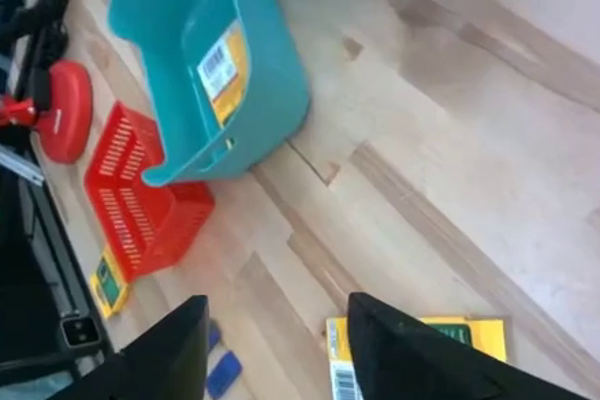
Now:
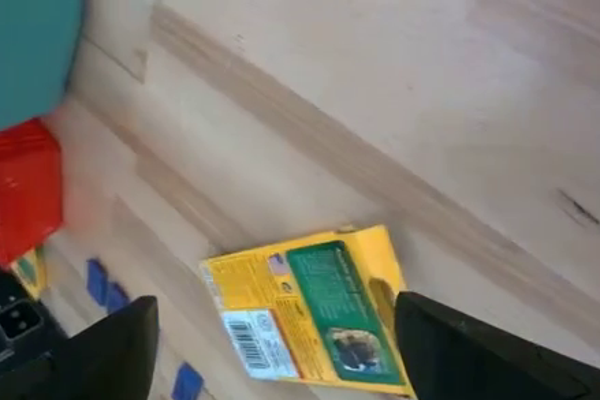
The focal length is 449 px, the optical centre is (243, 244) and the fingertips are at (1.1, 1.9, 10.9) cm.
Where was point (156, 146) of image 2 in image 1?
[319, 230]
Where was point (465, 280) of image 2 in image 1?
[547, 368]
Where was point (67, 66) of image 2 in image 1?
[263, 155]
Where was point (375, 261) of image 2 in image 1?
[488, 342]
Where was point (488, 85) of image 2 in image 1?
[592, 258]
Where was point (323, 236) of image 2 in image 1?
[452, 319]
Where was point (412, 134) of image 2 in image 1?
[534, 272]
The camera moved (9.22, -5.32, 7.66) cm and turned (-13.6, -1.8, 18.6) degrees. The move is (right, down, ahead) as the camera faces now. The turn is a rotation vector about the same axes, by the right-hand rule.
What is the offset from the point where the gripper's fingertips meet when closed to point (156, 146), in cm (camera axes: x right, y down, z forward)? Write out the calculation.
Same point in image 1: (319, 230)
Lens distortion: small
With the camera's turn undone = (319, 230) rotated by (13.6, 1.8, -18.6) degrees = (310, 94)
Shift in x = 310 - 156 = 154 px
Pixels from centre = 310 - 243 = 67 px
Depth = (focal length * move right - pixels from centre * move ahead) / shift = (449 * 9.22 - 67 * 7.66) / 154 = (4139.78 - 513.22) / 154 = 3626.56 / 154 = 23.5 cm
Right of the camera = (x - centre x) * depth / focal length = (156 - 243) * 23.5 / 449 = -4.6 cm
Down from the camera = (y - centre y) * depth / focal length = (146 - 244) * 23.5 / 449 = -5.1 cm
Offset = (right, down, depth) - fingertips = (-4.6, -5.1, 23.5) - (1.1, 1.9, 10.9) = (-5.7, -7.0, 12.6) cm
Between the fingers? no
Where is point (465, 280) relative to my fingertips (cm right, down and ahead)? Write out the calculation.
Same point in image 1: (547, 368)
Lens distortion: small
With the camera's turn undone = (547, 368) rotated by (13.6, 1.8, -18.6) degrees = (571, 156)
Shift in y = 156 - 280 = -124 px
Pixels from centre = 156 - 244 = -88 px
Depth = (focal length * move down - pixels from centre * move ahead) / shift = (449 * (-5.32) - (-88) * 7.66) / (-124) = (-2388.68 - (-674.08)) / (-124) = -1714.6 / (-124) = 13.8 cm
Right of the camera = (x - centre x) * depth / focal length = (465 - 243) * 13.8 / 449 = 6.8 cm
Down from the camera = (y - centre y) * depth / focal length = (280 - 244) * 13.8 / 449 = 1.1 cm
Offset = (right, down, depth) - fingertips = (6.8, 1.1, 13.8) - (1.1, 1.9, 10.9) = (5.7, -0.8, 2.9) cm
Between the fingers? no
